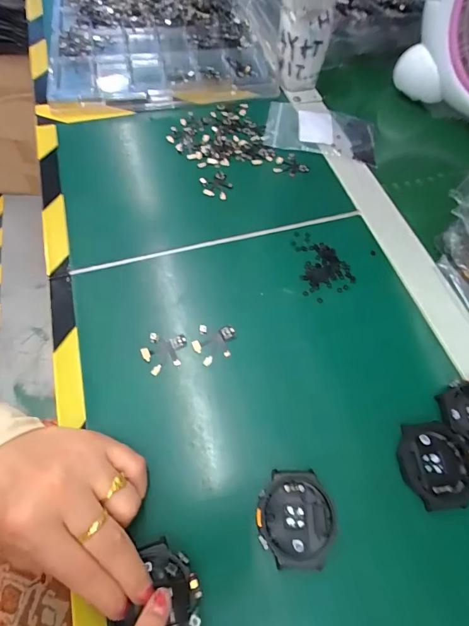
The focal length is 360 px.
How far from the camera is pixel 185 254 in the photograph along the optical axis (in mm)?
331

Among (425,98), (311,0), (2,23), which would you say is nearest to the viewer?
(311,0)

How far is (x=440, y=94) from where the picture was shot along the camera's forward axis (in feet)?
1.520

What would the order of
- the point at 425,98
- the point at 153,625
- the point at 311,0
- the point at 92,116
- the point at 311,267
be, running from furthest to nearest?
the point at 425,98, the point at 92,116, the point at 311,0, the point at 311,267, the point at 153,625

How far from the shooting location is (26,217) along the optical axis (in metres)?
1.429

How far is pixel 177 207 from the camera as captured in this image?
0.395 meters

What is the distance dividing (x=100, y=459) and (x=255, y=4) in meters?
0.715

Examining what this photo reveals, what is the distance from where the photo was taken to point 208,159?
0.394 m

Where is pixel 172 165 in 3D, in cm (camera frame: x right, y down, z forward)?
(-7.1, -16.7, 40.4)

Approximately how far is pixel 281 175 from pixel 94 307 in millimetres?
242

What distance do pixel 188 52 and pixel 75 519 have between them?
0.571m

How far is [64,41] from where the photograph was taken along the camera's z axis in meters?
0.492

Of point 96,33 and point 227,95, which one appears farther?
point 96,33

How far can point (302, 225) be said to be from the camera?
13.90 inches

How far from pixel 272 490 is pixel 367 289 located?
7.50 inches

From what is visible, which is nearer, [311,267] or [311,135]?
[311,267]

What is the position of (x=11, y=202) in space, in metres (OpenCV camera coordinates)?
(-0.907, -0.448, 1.448)

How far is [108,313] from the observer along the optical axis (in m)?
0.293

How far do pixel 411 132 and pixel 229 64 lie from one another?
0.285m

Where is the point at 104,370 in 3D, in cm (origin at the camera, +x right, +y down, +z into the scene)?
(-9.9, 4.4, 27.0)

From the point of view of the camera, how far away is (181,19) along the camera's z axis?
21.69 inches

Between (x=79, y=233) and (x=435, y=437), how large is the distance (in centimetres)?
39.6
